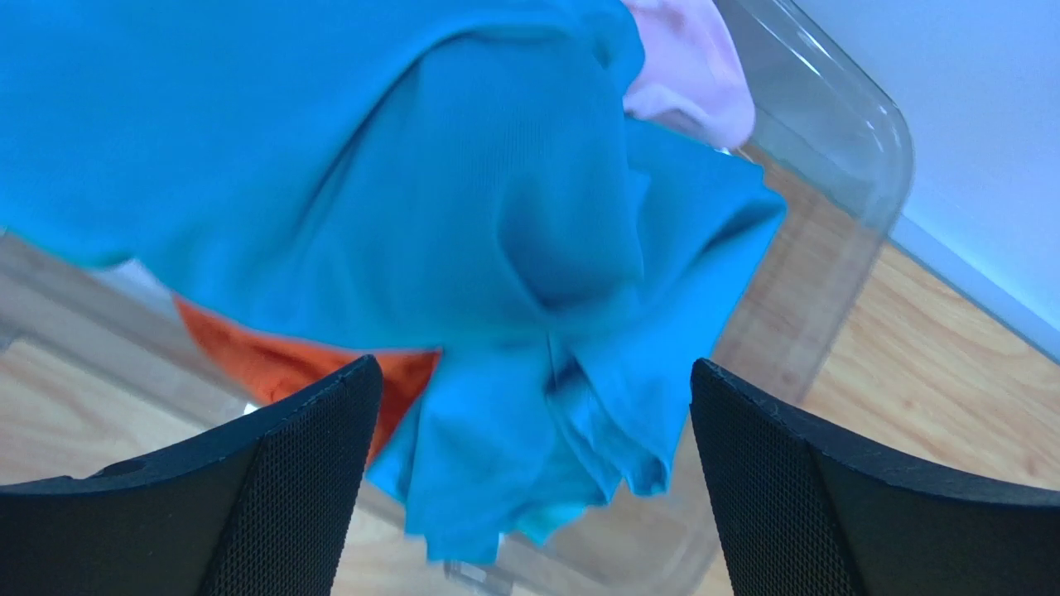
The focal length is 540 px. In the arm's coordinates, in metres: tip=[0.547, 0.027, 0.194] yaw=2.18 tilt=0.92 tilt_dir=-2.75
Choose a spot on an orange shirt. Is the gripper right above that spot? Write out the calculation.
Orange shirt: pixel (292, 366)
Spot straight below the gripper: (482, 349)
Gap right in the image ≈ -0.076 m
Gap up in the image ≈ -0.006 m
Image right, in the arm's axes = (cos(yaw), sin(yaw)) = (cos(2.18), sin(2.18)) = (-0.572, 0.820)
Image up, in the arm's axes = (-sin(yaw), cos(yaw)) = (-0.820, -0.572)
Move = gap right × image right + gap up × image up = -0.076 × (-0.572, 0.820) + (-0.006) × (-0.820, -0.572) = (0.048, -0.059) m
New position = tip + move = (0.547, 0.027) + (0.048, -0.059) = (0.595, -0.032) m
Distance to move = √(0.048² + (-0.059)²) = 0.076 m
Lined up (within 0.02 m)? 0.076 ≥ 0.02, so no
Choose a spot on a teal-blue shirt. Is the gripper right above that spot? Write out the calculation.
Teal-blue shirt: pixel (411, 212)
Spot straight below the gripper: (482, 349)
Gap right in the image ≈ -0.032 m
Gap up in the image ≈ 0.052 m
Image right, in the arm's axes = (cos(yaw), sin(yaw)) = (cos(2.18), sin(2.18)) = (-0.572, 0.820)
Image up, in the arm's axes = (-sin(yaw), cos(yaw)) = (-0.820, -0.572)
Move = gap right × image right + gap up × image up = -0.032 × (-0.572, 0.820) + 0.052 × (-0.820, -0.572) = (-0.024, -0.056) m
New position = tip + move = (0.547, 0.027) + (-0.024, -0.056) = (0.523, -0.029) m
Distance to move = √((-0.024)² + (-0.056)²) = 0.061 m
Lined up (within 0.02 m)? 0.061 ≥ 0.02, so no
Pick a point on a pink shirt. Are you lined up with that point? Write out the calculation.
Pink shirt: pixel (691, 75)
Spot straight below the gripper: (482, 349)
Gap right in the image ≈ 0.108 m
Gap up in the image ≈ 0.137 m
Image right, in the arm's axes = (cos(yaw), sin(yaw)) = (cos(2.18), sin(2.18)) = (-0.572, 0.820)
Image up, in the arm's axes = (-sin(yaw), cos(yaw)) = (-0.820, -0.572)
Move = gap right × image right + gap up × image up = 0.108 × (-0.572, 0.820) + 0.137 × (-0.820, -0.572) = (-0.174, 0.010) m
New position = tip + move = (0.547, 0.027) + (-0.174, 0.010) = (0.373, 0.037) m
Distance to move = √((-0.174)² + 0.010²) = 0.174 m
Lined up (within 0.02 m)? 0.174 ≥ 0.02, so no
